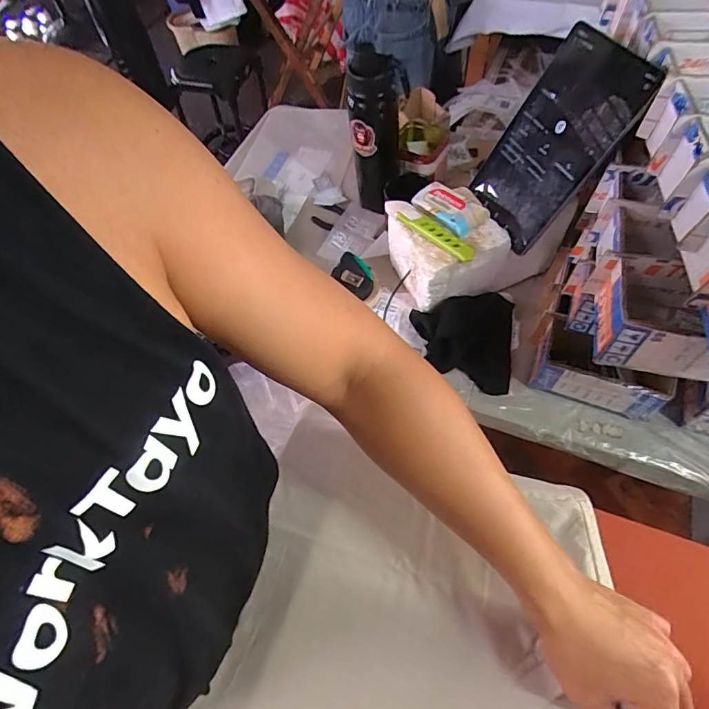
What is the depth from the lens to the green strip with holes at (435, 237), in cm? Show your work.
Edge pixels: (398, 211), (471, 259)
True span parallel to the image plane: about 12.6 cm
Span in the image = sqrt((471 - 398)^2 + (259 - 211)^2) = 87 px
Focal length: about 450 px
Depth = focal length * true span / span in the image = 450 * 12.6 / 87 = 65.2 cm
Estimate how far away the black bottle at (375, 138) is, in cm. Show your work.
Edge pixels: (366, 43), (381, 213)
True span parallel to the image plane: about 27.3 cm
Span in the image = sqrt((381 - 366)^2 + (213 - 43)^2) = 171 px
Depth = focal length * true span / span in the image = 450 * 27.3 / 171 = 71.8 cm
